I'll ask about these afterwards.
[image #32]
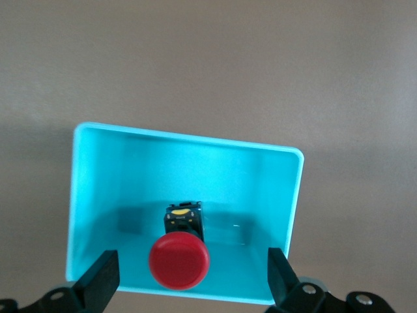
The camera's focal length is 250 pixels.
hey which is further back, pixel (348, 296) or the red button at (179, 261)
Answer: the red button at (179, 261)
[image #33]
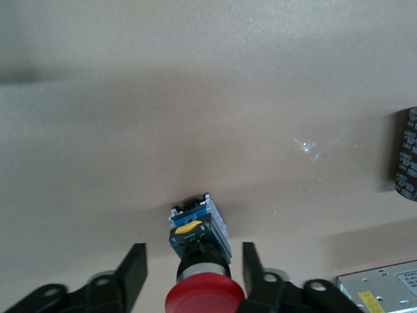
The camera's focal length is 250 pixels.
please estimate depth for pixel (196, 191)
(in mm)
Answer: 176 millimetres
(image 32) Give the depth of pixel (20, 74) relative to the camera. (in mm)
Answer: 214 millimetres
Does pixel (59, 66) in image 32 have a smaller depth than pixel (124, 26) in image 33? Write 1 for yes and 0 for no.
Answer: 0
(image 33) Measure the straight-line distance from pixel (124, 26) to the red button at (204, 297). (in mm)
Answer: 140 millimetres
